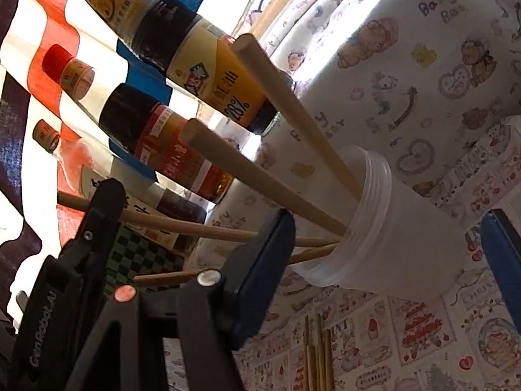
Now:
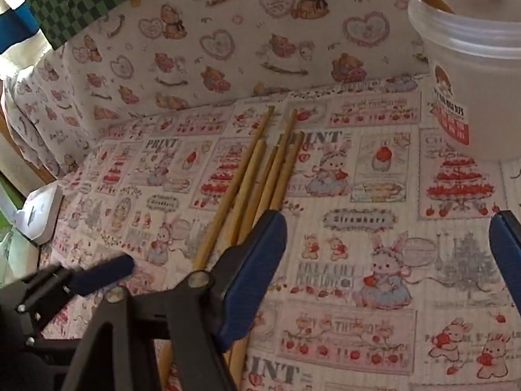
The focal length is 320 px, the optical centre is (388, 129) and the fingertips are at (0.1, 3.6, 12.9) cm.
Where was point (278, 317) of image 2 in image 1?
out of view
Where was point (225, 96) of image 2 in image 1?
[281, 320]
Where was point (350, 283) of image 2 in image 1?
out of view
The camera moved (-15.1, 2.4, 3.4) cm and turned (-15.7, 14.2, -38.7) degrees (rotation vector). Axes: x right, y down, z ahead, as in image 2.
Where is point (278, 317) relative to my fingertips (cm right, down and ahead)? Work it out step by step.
In image 1: out of view, so can't triangulate
Depth ≈ 14.8 cm
Right of the camera ≈ -6.1 cm
Down from the camera ≈ 10.5 cm
Offset = (right, down, depth) − fingertips = (-6.1, 10.5, 14.8) − (0.1, 3.6, 12.9) = (-6.2, 6.9, 1.9) cm
Between the fingers? no
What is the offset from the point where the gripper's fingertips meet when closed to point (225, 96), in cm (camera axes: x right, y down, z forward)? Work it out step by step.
In image 1: (281, 320)
Lens distortion: too large to triangulate
Depth ≈ 28.8 cm
Right of the camera ≈ -16.2 cm
Down from the camera ≈ -3.3 cm
Offset = (right, down, depth) − fingertips = (-16.2, -3.3, 28.8) − (0.1, 3.6, 12.9) = (-16.3, -6.9, 15.9) cm
Between the fingers? no
